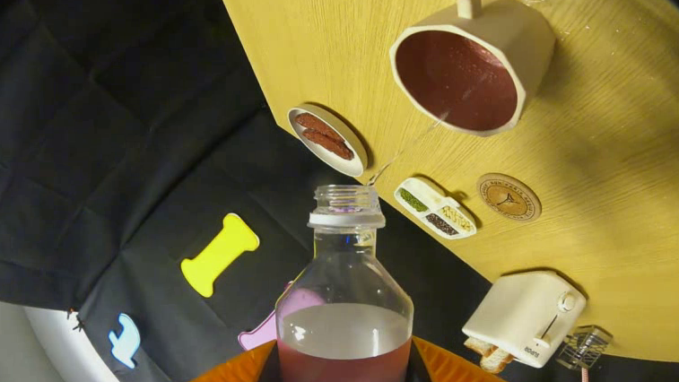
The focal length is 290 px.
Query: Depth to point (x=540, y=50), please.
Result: 11.2 centimetres.
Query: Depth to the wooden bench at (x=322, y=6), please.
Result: 30.0 centimetres.
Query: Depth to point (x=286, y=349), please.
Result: 10.4 centimetres.
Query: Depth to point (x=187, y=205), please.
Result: 96.3 centimetres.
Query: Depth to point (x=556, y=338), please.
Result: 29.0 centimetres.
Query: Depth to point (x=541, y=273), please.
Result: 36.7 centimetres.
